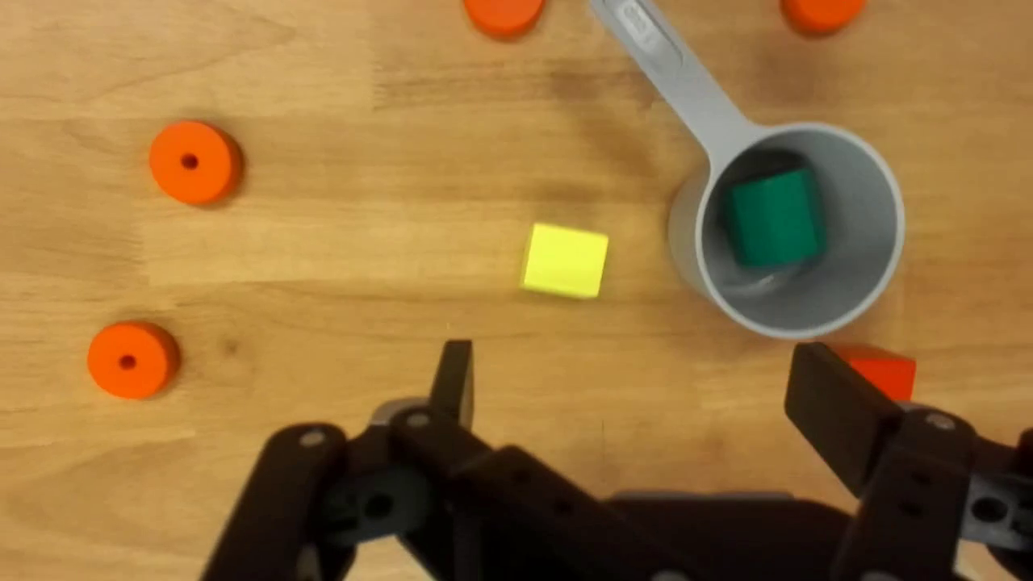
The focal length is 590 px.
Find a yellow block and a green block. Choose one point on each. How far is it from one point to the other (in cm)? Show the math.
Yellow block: pixel (565, 260), depth ≈ 26.0 cm
Green block: pixel (776, 218), depth ≈ 25.2 cm
Gap across the image ≈ 9.1 cm
Depth gap = 26.0 - 25.2 = 0.8 cm
Straight-line distance = sqrt(gap across the image^2 + depth gap^2) = sqrt(9.1^2 + 0.8^2) = 9.1 cm
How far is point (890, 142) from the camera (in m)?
0.291
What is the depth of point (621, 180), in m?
0.285
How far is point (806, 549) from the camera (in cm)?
8.5
